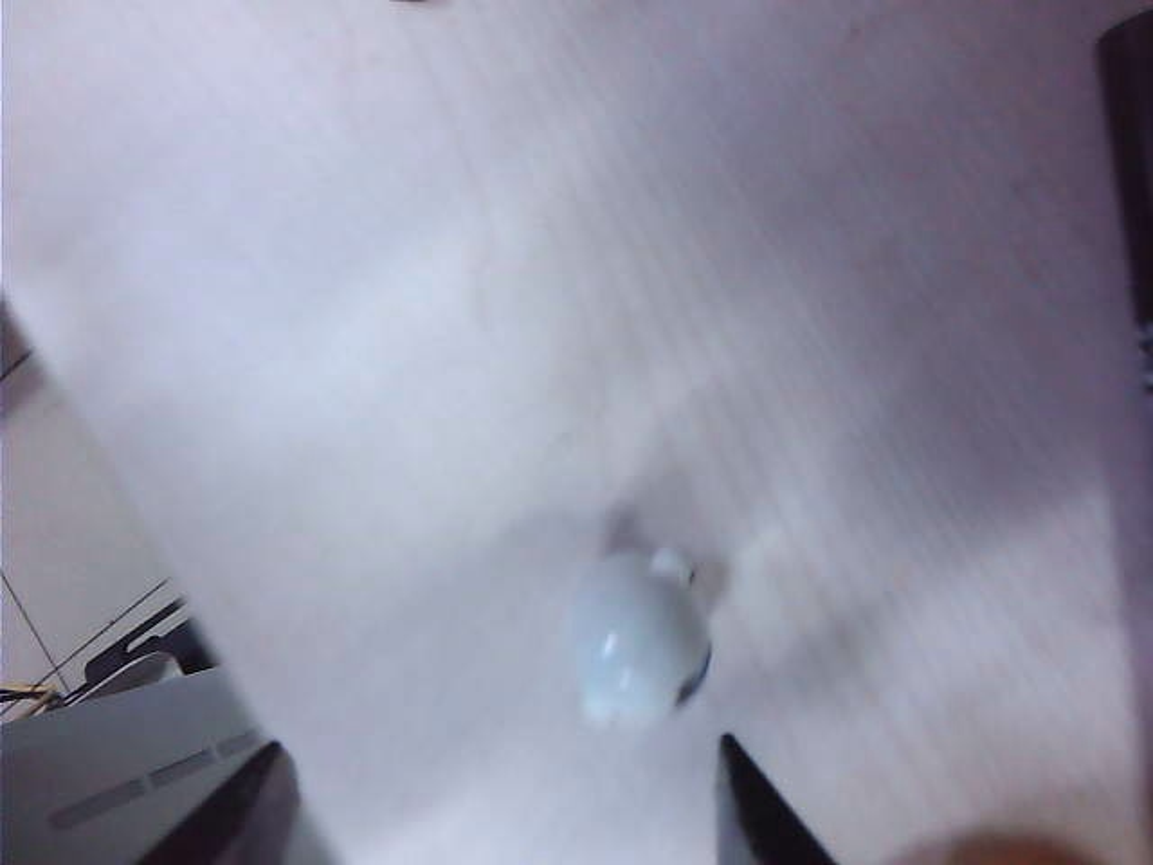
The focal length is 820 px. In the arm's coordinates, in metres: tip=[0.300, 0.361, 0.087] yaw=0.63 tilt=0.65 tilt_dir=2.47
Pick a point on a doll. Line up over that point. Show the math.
Doll: at (640, 635)
Where the gripper would land: (596, 661)
Gap right in the image ≈ 0.012 m
Gap up in the image ≈ 0.011 m
Image right, in the arm's axes = (cos(yaw), sin(yaw)) = (cos(0.63), sin(0.63)) = (0.808, 0.589)
Image up, in the arm's axes = (-sin(yaw), cos(yaw)) = (-0.589, 0.808)
Move = gap right × image right + gap up × image up = 0.012 × (0.808, 0.589) + 0.011 × (-0.589, 0.808) = (0.003, 0.016) m
Goal = tip + move = (0.300, 0.361) + (0.003, 0.016) = (0.303, 0.377) m
Length of the move = √(0.003² + 0.016²) = 0.016 m
Already lined up (within 0.02 m)? 0.016 < 0.02, so yes
